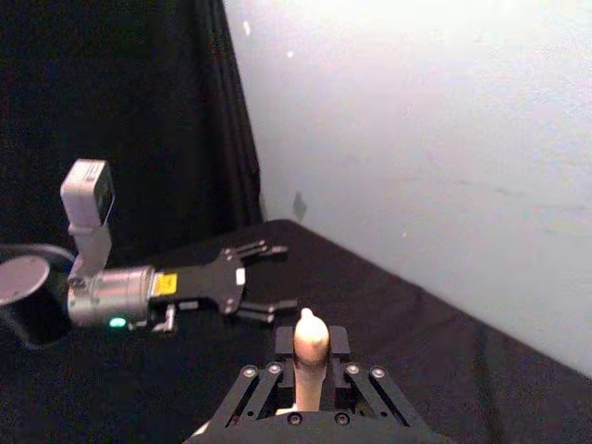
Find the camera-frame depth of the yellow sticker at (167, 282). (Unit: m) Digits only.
0.381

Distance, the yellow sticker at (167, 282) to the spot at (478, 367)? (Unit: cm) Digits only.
35.0

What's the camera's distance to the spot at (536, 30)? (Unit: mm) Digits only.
328

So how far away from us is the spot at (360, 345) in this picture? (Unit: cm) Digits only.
45.6

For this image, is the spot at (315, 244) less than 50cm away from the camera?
no

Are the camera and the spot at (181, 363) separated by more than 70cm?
no

